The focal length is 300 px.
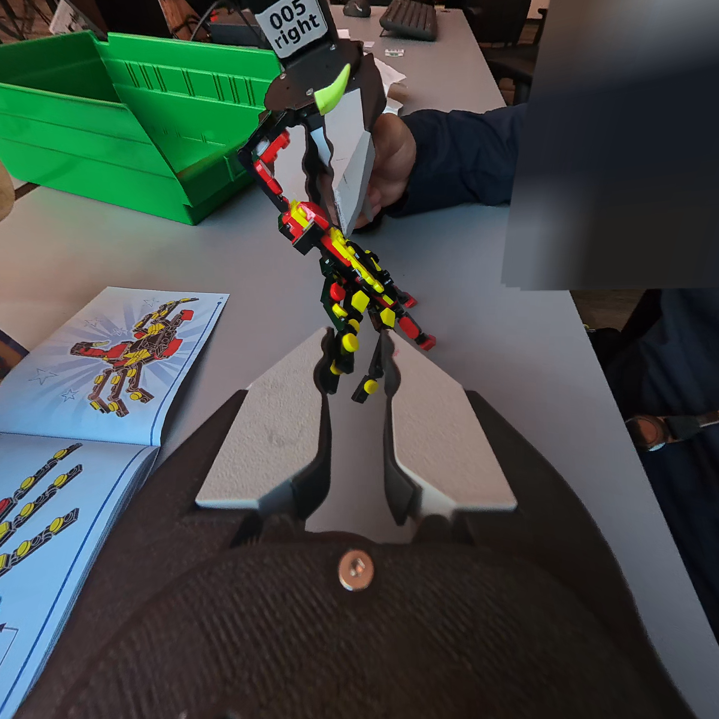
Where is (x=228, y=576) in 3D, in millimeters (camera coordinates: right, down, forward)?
(-21, 35, 49)

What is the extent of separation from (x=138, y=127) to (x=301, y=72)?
13.4cm

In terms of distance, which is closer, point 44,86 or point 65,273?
point 65,273

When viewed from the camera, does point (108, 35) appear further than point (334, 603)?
Yes

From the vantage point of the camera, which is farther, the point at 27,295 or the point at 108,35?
the point at 108,35

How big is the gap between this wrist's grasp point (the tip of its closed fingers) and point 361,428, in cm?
6.7

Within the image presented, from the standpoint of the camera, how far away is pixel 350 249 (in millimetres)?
156

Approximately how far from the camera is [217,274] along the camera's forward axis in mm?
269

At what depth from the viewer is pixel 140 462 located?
0.16 m

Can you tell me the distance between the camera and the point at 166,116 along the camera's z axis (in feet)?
1.41

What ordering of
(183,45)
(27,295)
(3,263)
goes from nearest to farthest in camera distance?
(27,295), (3,263), (183,45)

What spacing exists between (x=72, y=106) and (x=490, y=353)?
38.0cm

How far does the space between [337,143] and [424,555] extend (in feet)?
0.68

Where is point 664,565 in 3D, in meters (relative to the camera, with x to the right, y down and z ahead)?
(0.148, 0.100, 0.147)

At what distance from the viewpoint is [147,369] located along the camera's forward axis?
20.0cm

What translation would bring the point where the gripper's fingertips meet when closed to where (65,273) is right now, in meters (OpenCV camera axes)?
(-0.259, -0.061, 0.114)

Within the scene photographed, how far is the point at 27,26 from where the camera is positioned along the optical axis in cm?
338.0

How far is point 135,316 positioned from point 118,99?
0.43m

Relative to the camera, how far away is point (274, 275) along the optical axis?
0.27 meters

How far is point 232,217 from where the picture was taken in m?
0.32

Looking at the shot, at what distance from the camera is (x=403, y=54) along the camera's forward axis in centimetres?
67.7

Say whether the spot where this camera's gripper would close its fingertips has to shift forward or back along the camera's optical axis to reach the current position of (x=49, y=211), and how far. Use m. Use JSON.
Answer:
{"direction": "forward", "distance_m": 0.172}

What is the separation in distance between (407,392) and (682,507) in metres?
0.28

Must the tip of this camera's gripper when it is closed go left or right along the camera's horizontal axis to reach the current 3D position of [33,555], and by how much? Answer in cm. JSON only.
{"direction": "left", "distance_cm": 14.6}

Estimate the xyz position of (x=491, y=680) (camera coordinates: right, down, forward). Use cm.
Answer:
(1.7, 4.2, 3.9)

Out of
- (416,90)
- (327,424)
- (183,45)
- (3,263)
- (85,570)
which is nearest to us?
(327,424)

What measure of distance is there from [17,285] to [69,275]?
0.124 feet
